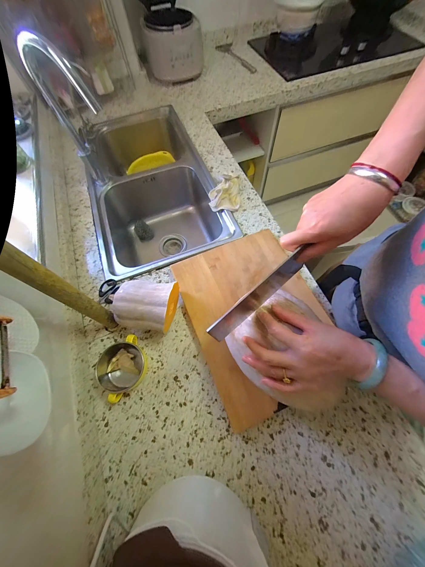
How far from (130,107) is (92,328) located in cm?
95.0

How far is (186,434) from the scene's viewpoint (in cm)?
41.8

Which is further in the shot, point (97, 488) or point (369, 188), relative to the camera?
point (97, 488)

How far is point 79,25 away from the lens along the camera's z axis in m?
0.684

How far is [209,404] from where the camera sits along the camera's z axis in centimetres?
43.6

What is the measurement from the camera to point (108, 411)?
0.439 meters

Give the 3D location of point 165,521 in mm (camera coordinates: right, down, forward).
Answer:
(-51, 254, 224)

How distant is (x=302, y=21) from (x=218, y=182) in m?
0.916

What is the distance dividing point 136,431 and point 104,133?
1020mm

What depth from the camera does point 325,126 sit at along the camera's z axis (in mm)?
1203

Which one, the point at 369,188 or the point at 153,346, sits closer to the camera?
the point at 369,188

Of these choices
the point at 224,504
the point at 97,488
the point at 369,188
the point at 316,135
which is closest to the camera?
the point at 369,188

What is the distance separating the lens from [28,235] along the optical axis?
50.8cm

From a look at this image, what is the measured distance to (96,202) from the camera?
2.206ft

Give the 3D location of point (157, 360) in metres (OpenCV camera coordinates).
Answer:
(-0.126, 0.175, 0.476)

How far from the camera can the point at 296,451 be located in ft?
1.305

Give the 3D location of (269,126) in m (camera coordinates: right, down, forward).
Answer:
(0.308, -0.849, 1.133)

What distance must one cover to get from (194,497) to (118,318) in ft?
1.055

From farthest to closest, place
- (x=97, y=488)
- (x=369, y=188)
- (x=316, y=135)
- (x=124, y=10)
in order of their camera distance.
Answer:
(x=316, y=135)
(x=124, y=10)
(x=97, y=488)
(x=369, y=188)

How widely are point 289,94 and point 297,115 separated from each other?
0.705 feet

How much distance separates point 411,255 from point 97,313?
19.96 inches

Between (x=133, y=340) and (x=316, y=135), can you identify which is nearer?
(x=133, y=340)

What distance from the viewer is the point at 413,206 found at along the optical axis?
1424 mm
